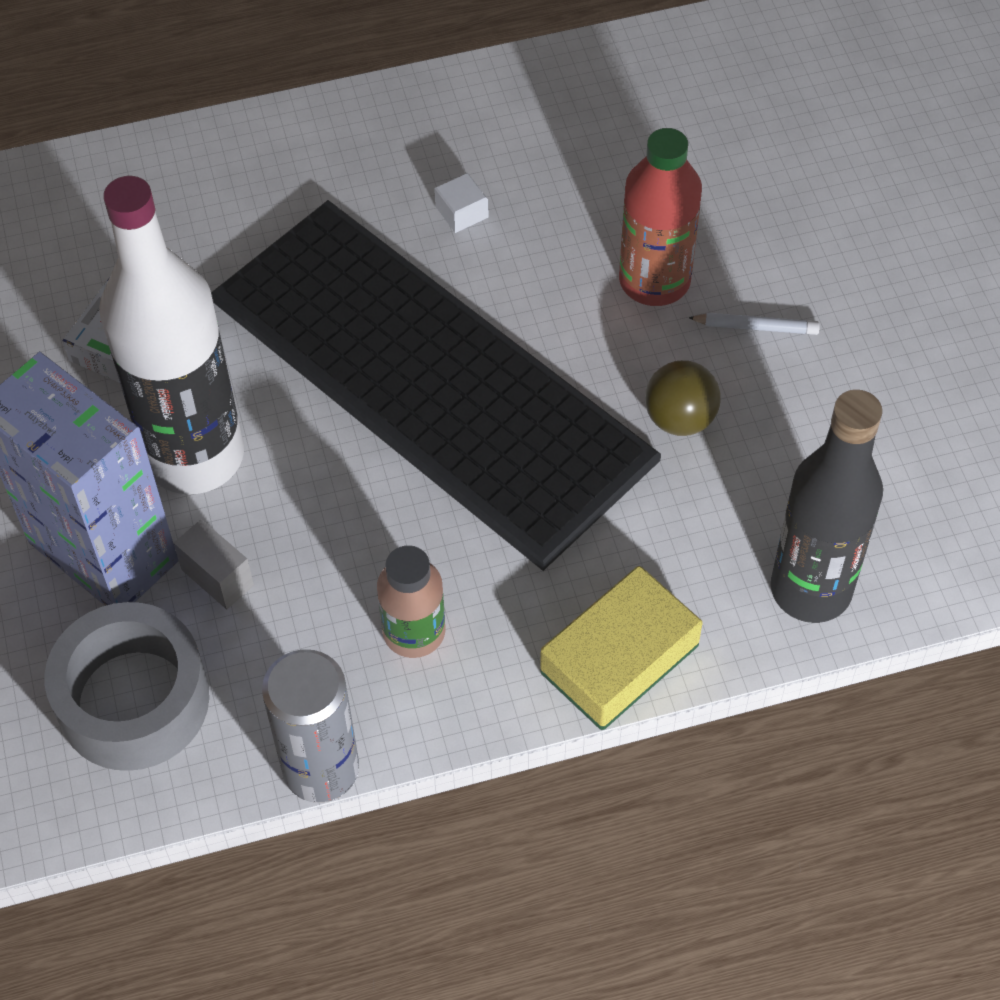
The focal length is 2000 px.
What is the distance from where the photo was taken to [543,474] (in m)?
1.481

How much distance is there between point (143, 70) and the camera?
2.892 metres

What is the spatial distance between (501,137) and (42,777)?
0.657 m

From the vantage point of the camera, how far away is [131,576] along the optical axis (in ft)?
4.658

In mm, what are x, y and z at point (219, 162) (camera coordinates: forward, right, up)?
(1661, -233, 280)

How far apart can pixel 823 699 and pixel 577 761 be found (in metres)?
0.303

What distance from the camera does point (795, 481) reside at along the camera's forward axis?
1330 mm

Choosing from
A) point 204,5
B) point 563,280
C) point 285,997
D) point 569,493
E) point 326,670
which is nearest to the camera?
point 326,670

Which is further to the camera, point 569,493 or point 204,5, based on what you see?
point 204,5

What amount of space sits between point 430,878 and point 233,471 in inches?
34.94

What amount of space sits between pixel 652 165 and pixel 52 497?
19.46 inches

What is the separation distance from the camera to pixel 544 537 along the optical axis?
145.3 centimetres

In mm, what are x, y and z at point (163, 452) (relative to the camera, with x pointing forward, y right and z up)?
(1447, -244, 34)

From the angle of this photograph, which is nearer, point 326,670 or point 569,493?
point 326,670

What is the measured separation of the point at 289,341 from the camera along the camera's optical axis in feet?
5.074

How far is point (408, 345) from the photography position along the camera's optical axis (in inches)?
60.71

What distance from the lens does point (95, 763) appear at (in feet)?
4.530
